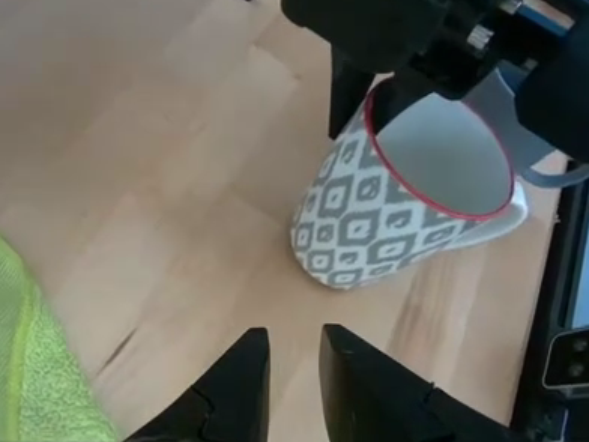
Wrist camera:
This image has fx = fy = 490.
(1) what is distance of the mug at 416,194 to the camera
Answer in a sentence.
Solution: The estimated depth of the mug at 416,194 from the camera is 8.4 in.
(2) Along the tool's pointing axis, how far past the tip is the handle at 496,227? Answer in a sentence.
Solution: Only counting the approach direction, the handle at 496,227 is forward of the fingertip plane by 5.0 in.
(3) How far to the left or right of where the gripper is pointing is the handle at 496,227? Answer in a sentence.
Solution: Seen from the wrist camera, the handle at 496,227 is offset from the fingertips by 4.4 in to the right.
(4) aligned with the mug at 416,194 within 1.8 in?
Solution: No.
